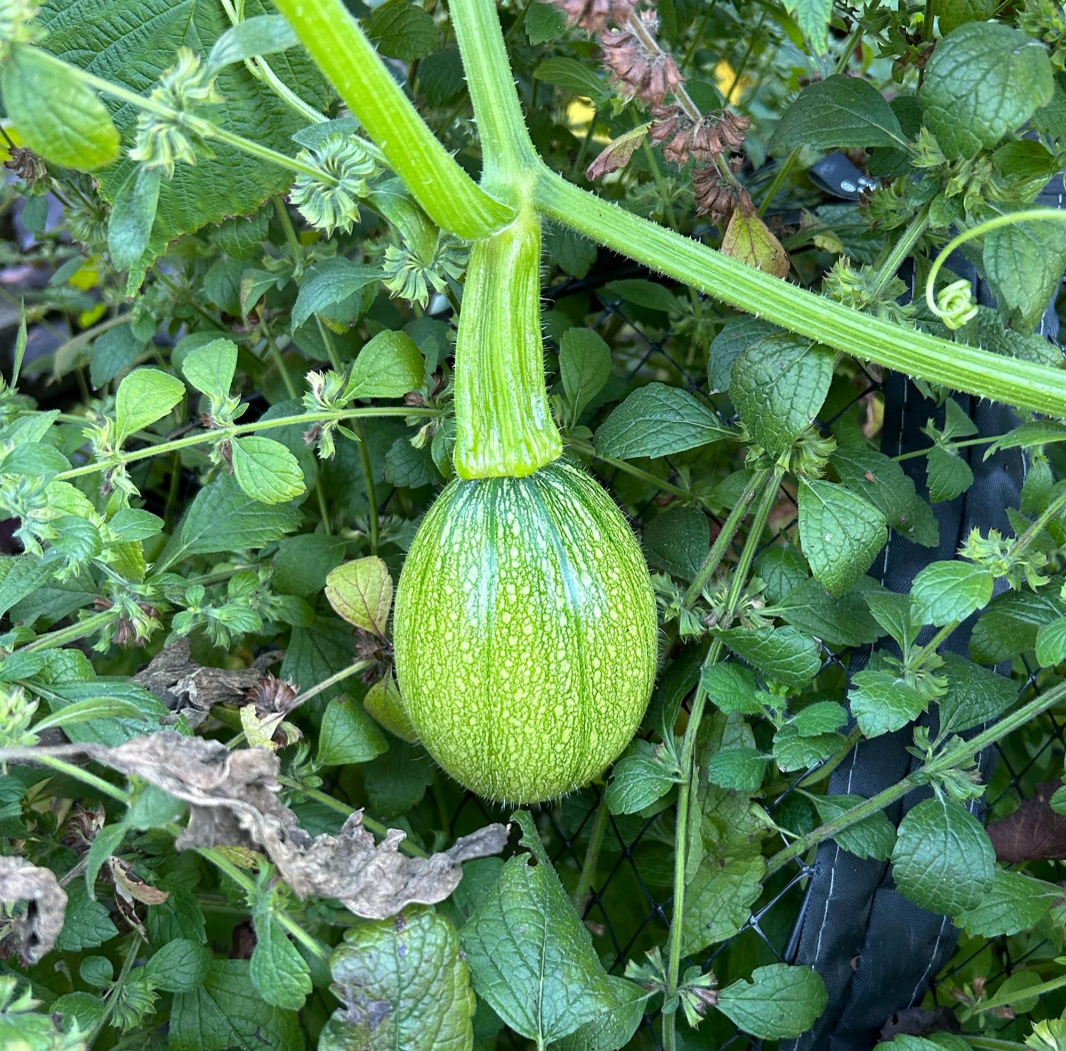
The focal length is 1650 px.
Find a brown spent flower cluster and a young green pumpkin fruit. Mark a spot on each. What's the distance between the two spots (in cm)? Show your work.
Brown spent flower cluster: pixel (696, 133), depth ~ 49.2 cm
Young green pumpkin fruit: pixel (521, 571), depth ~ 48.7 cm
Gap across the image ~ 14.1 cm
Depth gap = 49.2 - 48.7 = 0.5 cm
Total distance = sqrt(gap across the image**2 + depth gap**2) = sqrt(14.1**2 + 0.5**2) = 14.1 cm
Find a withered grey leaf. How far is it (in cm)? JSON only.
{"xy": [277, 828], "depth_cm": 43.1}
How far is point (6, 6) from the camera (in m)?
0.396
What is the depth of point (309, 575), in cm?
56.2
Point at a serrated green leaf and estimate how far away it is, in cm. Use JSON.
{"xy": [534, 951], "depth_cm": 48.3}
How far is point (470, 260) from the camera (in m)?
0.486
